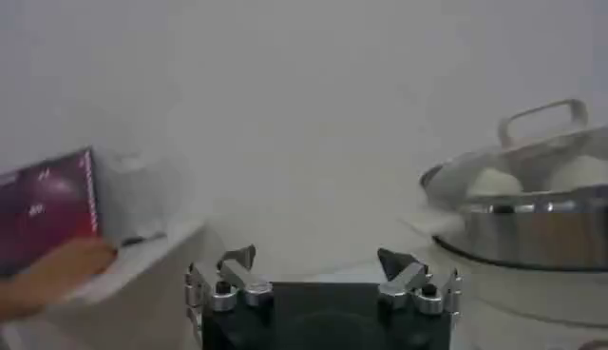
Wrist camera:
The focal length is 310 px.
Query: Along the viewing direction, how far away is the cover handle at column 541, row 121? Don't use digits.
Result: Sixty-two centimetres
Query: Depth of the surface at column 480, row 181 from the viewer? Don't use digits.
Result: Forty-seven centimetres
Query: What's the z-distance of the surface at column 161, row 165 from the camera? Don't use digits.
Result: Seventy-seven centimetres
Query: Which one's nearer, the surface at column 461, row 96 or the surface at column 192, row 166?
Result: The surface at column 461, row 96
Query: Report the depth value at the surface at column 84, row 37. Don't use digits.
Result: Seventy-five centimetres
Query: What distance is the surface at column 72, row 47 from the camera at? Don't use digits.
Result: Seventy-six centimetres
